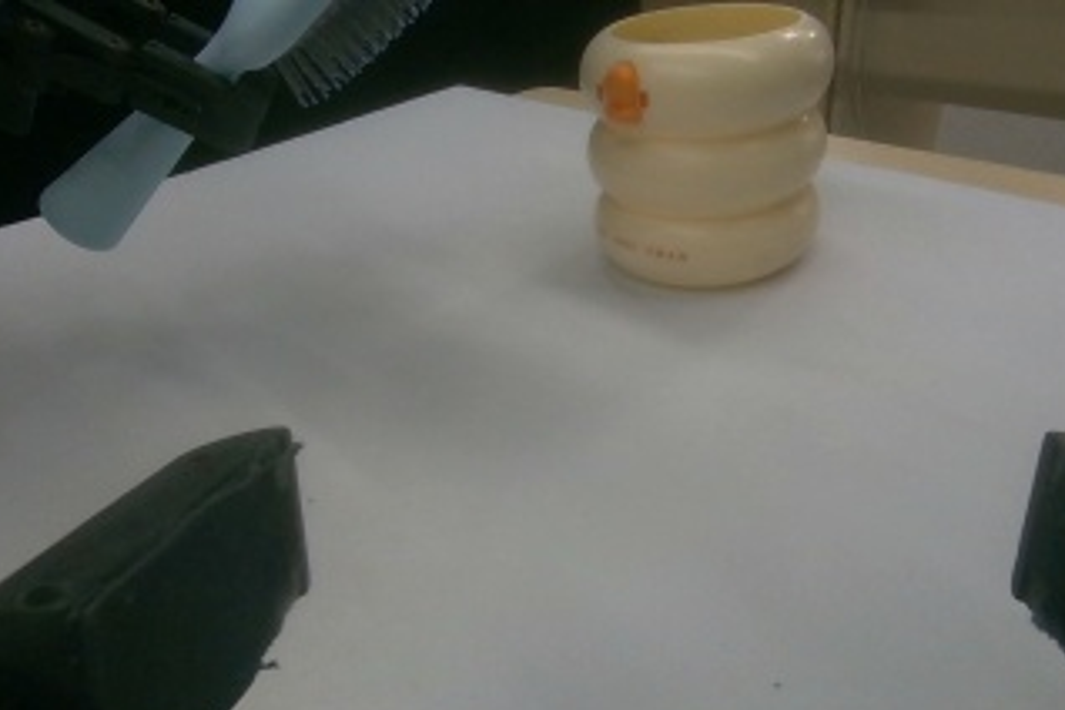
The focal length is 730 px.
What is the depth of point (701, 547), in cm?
20.5
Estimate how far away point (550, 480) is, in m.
0.23
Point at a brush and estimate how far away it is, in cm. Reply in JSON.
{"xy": [155, 135], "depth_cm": 26.8}
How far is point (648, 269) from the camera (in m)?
0.32
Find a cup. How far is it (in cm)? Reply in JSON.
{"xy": [704, 142], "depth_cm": 28.2}
